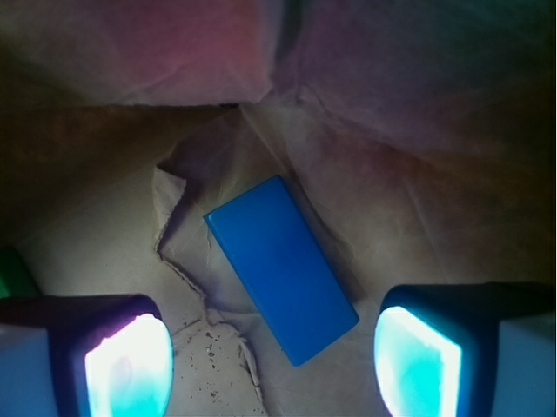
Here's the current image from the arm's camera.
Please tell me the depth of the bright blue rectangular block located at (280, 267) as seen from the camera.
About 4.4 in.
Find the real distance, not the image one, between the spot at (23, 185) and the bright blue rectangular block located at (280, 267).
About 4.5 in.
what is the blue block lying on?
a crumpled brown paper-like sheet
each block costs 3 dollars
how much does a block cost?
3 dollars
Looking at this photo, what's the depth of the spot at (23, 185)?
About 4.5 in.
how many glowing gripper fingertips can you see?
there are two glowing fingertips.
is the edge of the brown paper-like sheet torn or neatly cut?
torn and ragged
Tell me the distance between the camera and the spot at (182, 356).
About 4.7 in.
